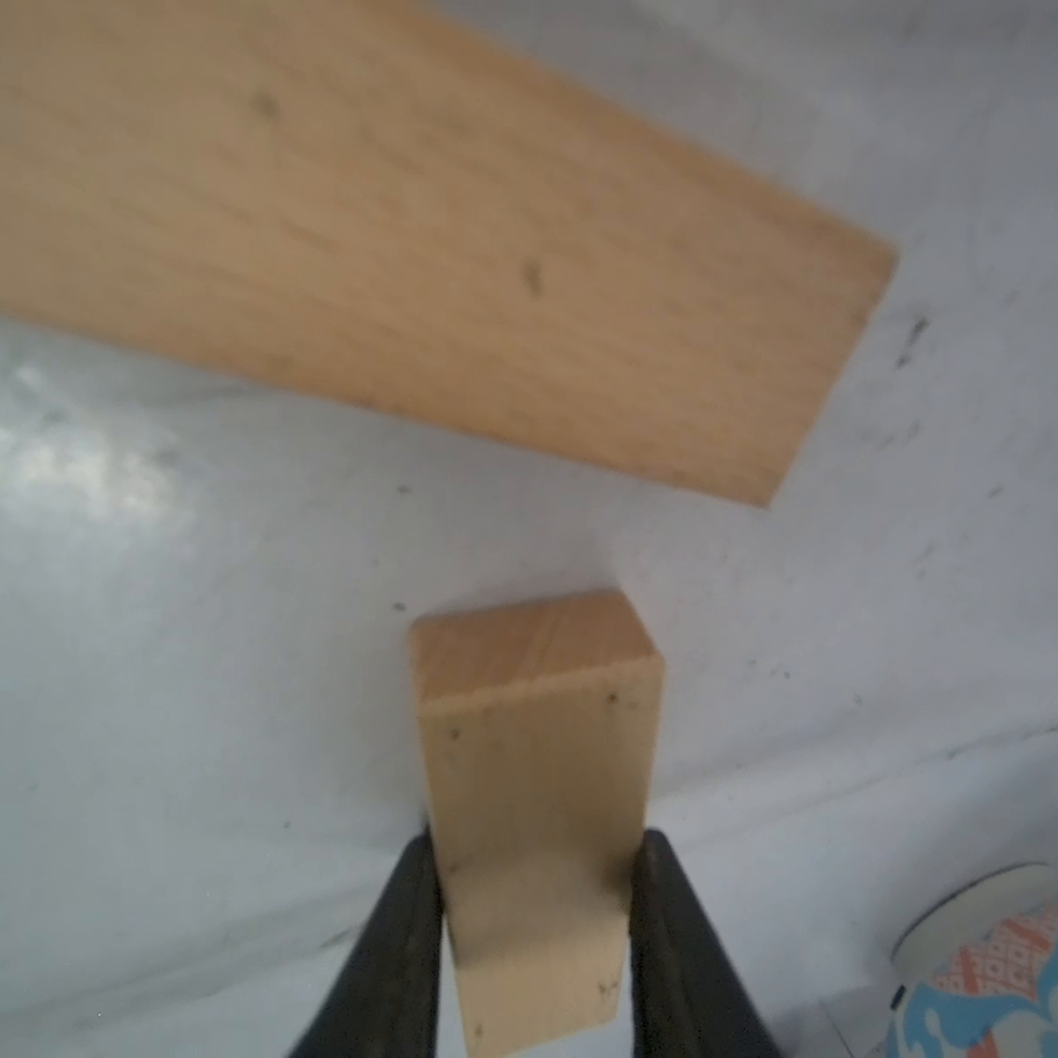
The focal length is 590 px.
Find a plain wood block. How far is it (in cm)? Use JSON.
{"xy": [538, 938], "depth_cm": 9.0}
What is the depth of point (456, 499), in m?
0.067
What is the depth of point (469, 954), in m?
0.088
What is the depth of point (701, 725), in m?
0.098
